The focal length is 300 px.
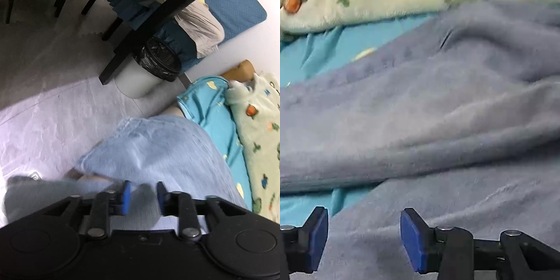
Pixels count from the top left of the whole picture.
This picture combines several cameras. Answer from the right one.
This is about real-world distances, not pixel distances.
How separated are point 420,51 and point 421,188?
196 millimetres

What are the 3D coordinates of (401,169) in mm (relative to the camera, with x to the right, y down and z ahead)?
(-15, 23, 240)

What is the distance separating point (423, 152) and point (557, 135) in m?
0.108

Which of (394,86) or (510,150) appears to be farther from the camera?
(394,86)

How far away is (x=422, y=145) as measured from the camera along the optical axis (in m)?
0.242

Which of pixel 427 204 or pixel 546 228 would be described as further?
pixel 427 204

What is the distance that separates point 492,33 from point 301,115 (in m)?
0.241

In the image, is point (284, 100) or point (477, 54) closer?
point (477, 54)

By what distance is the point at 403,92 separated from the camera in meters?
0.322

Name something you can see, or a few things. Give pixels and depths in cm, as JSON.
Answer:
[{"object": "turquoise bed sheet", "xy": [290, 205], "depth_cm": 27.8}]

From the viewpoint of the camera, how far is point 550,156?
0.739 ft

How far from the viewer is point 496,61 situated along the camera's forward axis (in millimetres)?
291

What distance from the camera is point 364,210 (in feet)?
0.751

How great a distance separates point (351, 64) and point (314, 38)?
11.64 inches

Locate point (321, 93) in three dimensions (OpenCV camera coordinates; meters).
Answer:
(-0.125, -0.061, 0.377)

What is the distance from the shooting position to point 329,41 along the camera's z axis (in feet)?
1.783

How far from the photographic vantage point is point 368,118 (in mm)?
303

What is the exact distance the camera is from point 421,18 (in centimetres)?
50.5
